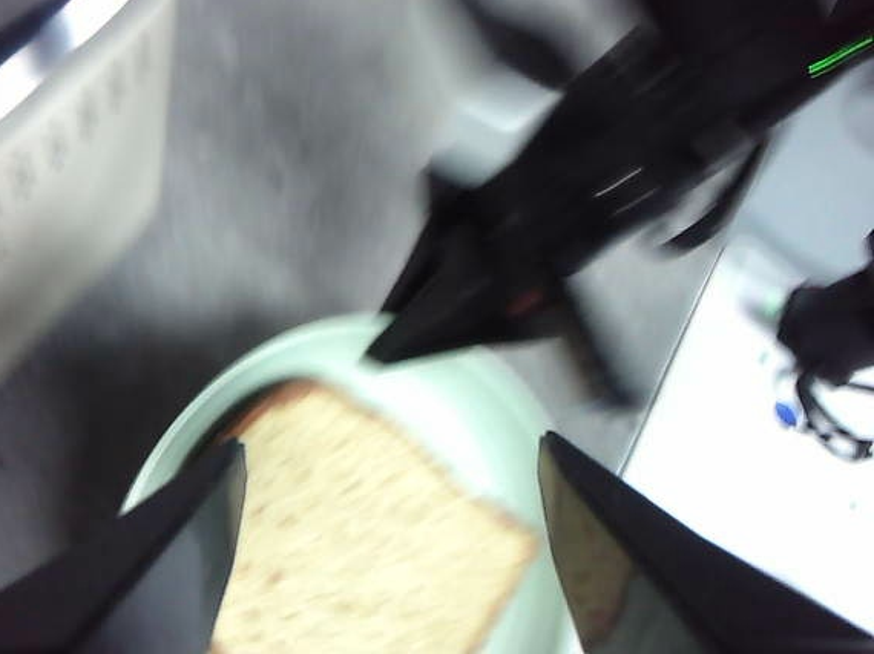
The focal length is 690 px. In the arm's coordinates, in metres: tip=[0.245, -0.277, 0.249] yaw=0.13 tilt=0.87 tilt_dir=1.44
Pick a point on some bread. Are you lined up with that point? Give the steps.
Bread: at (368, 533)
Spot straight below the gripper: (290, 541)
Error right in the image ≈ 0.027 m
Error up in the image ≈ 0.004 m
Image right, in the arm's axes = (cos(yaw), sin(yaw)) = (cos(0.13), sin(0.13)) = (0.992, 0.130)
Image up, in the arm's axes = (-sin(yaw), cos(yaw)) = (-0.130, 0.992)
Move = error right · image right + error up · image up = 0.027 · (0.992, 0.130) + 0.004 · (-0.130, 0.992) = (0.026, 0.007) m
New position = tip + move = (0.245, -0.277) + (0.026, 0.007) = (0.271, -0.270) m
Distance to move = √(0.026² + 0.007²) = 0.027 m
Lined up (within 0.02 m)? 0.027 ≥ 0.02, so no
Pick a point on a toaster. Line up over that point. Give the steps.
Toaster: at (17, 225)
Spot straight below the gripper: (290, 541)
Error right in the image ≈ -0.095 m
Error up in the image ≈ 0.085 m
Image right, in the arm's axes = (cos(yaw), sin(yaw)) = (cos(0.13), sin(0.13)) = (0.992, 0.130)
Image up, in the arm's axes = (-sin(yaw), cos(yaw)) = (-0.130, 0.992)
Move = error right · image right + error up · image up = -0.095 · (0.992, 0.130) + 0.085 · (-0.130, 0.992) = (-0.105, 0.072) m
New position = tip + move = (0.245, -0.277) + (-0.105, 0.072) = (0.140, -0.205) m
Distance to move = √((-0.105)² + 0.072²) = 0.127 m
Lined up before the move (within 0.02 m)? 0.127 ≥ 0.02, so no
